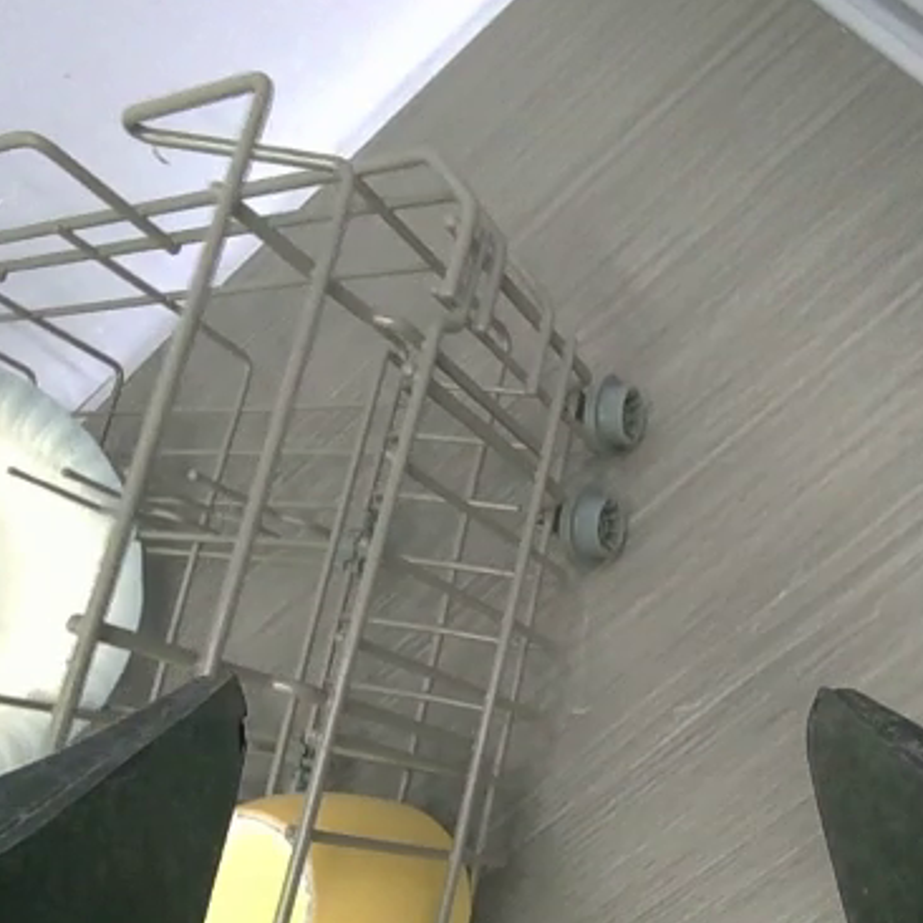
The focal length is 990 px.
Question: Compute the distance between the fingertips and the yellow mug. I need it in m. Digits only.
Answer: 0.204

